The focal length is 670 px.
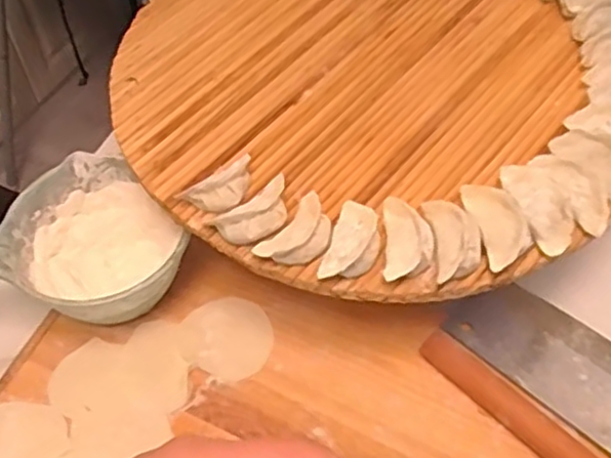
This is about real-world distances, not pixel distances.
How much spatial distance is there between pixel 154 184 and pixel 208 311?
0.438ft

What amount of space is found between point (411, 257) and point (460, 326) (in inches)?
6.07

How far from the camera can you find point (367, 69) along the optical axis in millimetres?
595

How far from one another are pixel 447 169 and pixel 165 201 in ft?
0.724

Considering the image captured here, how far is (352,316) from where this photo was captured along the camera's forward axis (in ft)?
1.956

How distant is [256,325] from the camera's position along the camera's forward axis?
588mm

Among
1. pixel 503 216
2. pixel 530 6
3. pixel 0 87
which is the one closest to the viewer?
pixel 503 216

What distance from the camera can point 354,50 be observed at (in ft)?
1.996

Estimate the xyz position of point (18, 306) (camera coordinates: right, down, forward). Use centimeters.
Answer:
(-26.8, 7.3, 60.5)

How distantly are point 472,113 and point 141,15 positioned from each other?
1.082ft

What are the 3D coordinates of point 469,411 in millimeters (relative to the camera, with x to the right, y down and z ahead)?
(126, 142, 541)

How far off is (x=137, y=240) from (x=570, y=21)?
435mm

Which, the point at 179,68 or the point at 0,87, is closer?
the point at 179,68

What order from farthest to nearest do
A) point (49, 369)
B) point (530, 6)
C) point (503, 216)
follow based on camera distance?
1. point (530, 6)
2. point (49, 369)
3. point (503, 216)

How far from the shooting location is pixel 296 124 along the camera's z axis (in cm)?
56.3

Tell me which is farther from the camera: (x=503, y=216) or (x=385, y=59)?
(x=385, y=59)

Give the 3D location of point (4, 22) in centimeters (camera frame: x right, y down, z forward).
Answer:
(-61.0, -42.1, 130.3)

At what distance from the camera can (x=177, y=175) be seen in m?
0.531

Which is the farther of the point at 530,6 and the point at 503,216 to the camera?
the point at 530,6

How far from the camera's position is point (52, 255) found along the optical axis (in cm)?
58.9

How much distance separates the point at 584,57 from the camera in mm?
587

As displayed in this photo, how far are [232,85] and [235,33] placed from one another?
7.0 cm

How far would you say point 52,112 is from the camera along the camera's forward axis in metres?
1.703
